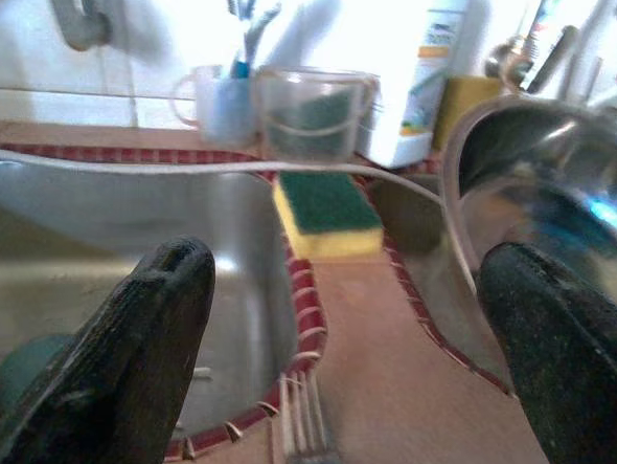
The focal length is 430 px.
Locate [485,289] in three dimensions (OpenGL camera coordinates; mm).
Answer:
(41, -13, -97)

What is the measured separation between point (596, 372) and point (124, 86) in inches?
20.49

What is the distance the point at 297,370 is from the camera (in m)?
0.230

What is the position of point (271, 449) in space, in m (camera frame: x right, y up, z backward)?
(-0.017, -0.099, -0.192)

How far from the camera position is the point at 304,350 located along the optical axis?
0.248 m

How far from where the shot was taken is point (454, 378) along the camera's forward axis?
23.4 centimetres

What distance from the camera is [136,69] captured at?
47.2 centimetres

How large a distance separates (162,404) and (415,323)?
21.8 cm

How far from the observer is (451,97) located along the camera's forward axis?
50.5 cm

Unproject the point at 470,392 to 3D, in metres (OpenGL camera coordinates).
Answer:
(0.088, -0.087, -0.227)

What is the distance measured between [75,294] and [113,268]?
0.048 meters

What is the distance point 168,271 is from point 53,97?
1.630ft

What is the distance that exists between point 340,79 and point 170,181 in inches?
8.08

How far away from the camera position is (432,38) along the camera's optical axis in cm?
40.1

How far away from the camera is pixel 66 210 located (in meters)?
0.456

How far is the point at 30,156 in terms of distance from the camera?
0.420 m

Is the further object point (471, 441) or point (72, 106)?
point (72, 106)

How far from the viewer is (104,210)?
462mm

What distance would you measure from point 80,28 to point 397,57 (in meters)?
0.296

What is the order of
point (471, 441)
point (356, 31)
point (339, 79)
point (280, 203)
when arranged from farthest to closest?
point (356, 31)
point (339, 79)
point (280, 203)
point (471, 441)

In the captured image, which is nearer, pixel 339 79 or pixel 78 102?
pixel 339 79

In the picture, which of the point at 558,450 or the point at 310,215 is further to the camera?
the point at 310,215

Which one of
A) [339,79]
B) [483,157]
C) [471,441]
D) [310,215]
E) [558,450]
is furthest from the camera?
[339,79]
